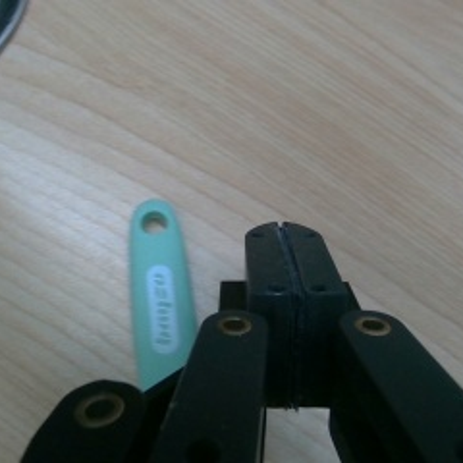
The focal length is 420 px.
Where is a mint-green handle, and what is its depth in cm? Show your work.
Location: (157, 290)
Edge pixels: (129, 296), (192, 290)
Size in the image = √((192 − 129)² + (296 − 290)²) = 63 px
Physical size ≈ 1.8 cm
Depth = focal length × physical size ÷ size in the image = 420 × 1.8 ÷ 63 = 12.0 cm
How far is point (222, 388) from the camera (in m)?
0.06
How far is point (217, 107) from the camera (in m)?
0.15
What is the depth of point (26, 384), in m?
0.11
